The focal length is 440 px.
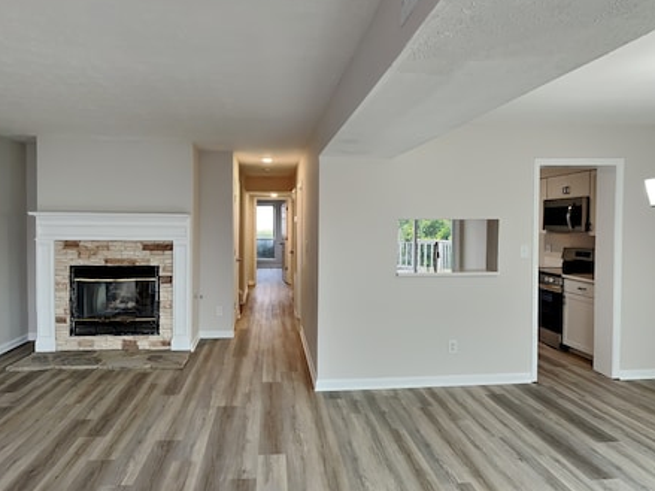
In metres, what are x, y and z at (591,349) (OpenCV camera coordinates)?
(2.73, 1.08, 4.76)

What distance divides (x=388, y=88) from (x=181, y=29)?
1007 mm

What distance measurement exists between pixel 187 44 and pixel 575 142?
365 cm

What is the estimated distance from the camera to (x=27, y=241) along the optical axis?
5.16 metres

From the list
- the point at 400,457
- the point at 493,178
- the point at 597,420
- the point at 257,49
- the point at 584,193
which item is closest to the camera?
the point at 257,49

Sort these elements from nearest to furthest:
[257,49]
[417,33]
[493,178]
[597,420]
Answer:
[417,33] < [257,49] < [597,420] < [493,178]

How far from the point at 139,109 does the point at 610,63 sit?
3216 mm

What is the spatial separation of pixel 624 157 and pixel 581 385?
2162 mm

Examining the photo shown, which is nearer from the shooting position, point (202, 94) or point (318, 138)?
point (202, 94)

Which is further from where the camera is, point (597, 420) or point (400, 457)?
point (597, 420)

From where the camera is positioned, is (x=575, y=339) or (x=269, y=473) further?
(x=575, y=339)

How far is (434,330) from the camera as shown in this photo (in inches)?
163

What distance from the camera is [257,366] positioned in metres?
4.58

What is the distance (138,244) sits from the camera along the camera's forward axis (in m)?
4.90

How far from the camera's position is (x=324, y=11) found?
1.87 metres

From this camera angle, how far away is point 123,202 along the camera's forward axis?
4868 millimetres

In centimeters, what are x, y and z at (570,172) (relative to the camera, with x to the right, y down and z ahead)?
(275, -83, 520)

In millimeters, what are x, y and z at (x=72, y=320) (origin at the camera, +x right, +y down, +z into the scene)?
(-2850, 831, 4818)

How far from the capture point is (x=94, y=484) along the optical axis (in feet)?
7.90

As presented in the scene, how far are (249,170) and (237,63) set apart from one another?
532 cm

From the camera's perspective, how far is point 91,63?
8.07 feet

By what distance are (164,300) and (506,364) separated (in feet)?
11.9

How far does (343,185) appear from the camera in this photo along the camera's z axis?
13.1 ft
